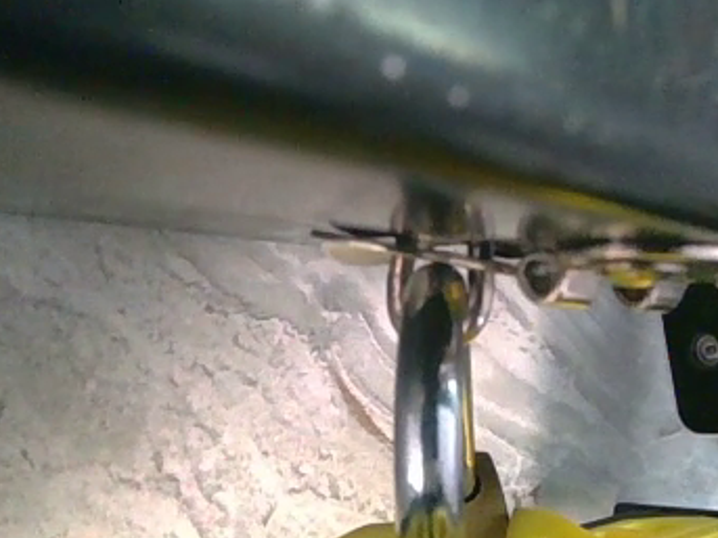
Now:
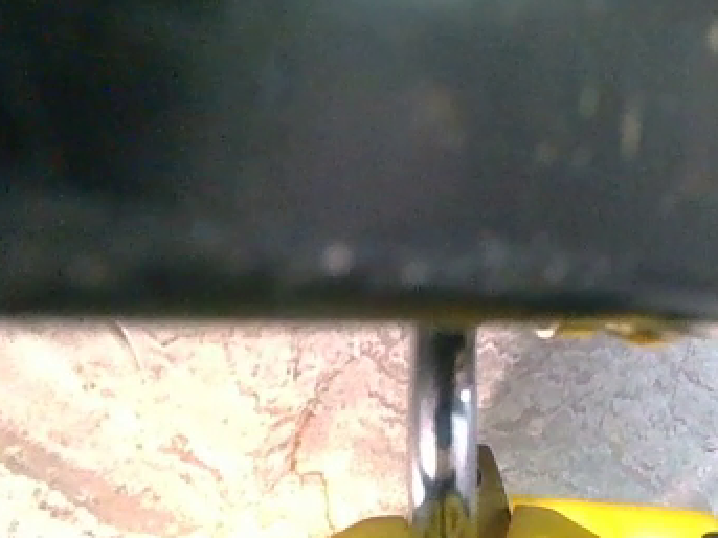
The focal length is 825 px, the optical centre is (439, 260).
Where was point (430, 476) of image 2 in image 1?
moved
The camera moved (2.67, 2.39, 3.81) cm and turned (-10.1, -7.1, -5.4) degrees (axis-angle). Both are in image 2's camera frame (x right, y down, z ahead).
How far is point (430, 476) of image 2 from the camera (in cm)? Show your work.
Same point in image 1: it moved, so can't triangulate
Depth ≈ 7.3 cm
